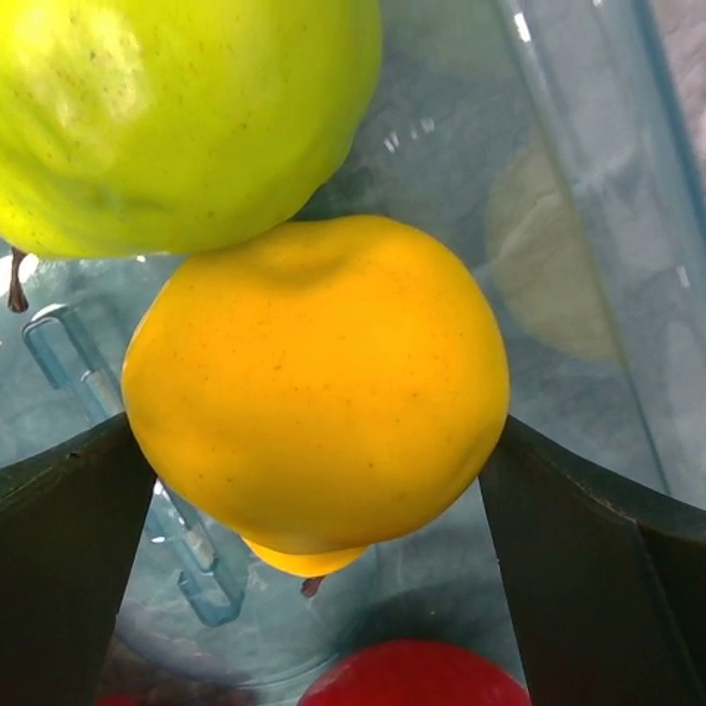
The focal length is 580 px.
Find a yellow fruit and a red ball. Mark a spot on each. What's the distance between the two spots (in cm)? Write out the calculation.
Yellow fruit: at (318, 381), depth ≈ 10.1 cm
Red ball: at (400, 672), depth ≈ 15.5 cm
Offset in the image plane ≈ 8.4 cm
Depth offset = 15.5 - 10.1 = 5.4 cm
Distance = sqrt(offset in the image plane^2 + depth offset^2) = sqrt(8.4^2 + 5.4^2) = 10.0 cm
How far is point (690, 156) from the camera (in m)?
0.14
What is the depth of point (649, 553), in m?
0.07
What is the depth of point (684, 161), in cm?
14.1
